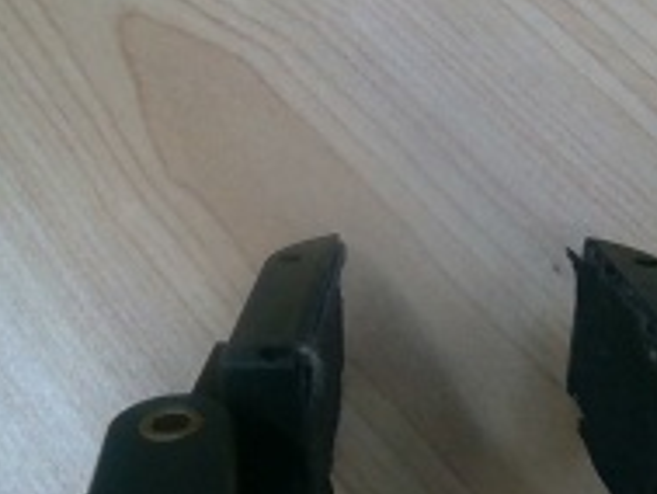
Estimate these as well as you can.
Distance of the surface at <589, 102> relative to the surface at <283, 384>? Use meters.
Looks like 0.082 m.
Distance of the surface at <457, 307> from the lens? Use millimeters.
Somewhere near 115 mm.
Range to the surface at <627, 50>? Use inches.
It's about 5.1 in away.
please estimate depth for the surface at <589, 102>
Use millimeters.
It's 126 mm away.
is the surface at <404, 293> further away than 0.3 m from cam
No.
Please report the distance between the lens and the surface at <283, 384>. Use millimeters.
72 mm or so.
